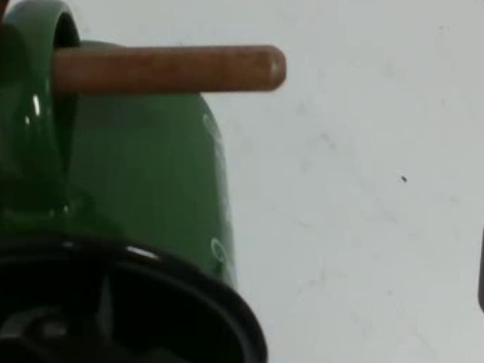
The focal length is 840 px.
The short round wooden peg seen at column 170, row 70, length end to end?
Approx. 4.4 centimetres

How far does the short round wooden peg seen at column 170, row 70 lie from the point of view of this shot?
Approx. 16.1 centimetres

